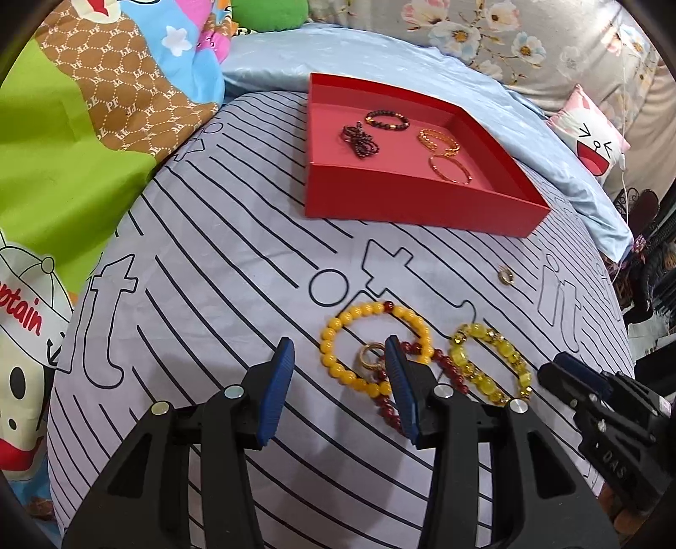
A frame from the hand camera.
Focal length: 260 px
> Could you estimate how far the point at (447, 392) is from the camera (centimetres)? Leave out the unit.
7.3
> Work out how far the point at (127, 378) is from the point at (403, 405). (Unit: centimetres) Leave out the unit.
14.7
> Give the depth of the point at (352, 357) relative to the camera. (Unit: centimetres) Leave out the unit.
14.2
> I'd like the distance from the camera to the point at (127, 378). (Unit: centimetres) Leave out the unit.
10.4
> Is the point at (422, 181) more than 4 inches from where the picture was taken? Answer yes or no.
Yes
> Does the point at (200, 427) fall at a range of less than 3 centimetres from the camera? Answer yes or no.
No
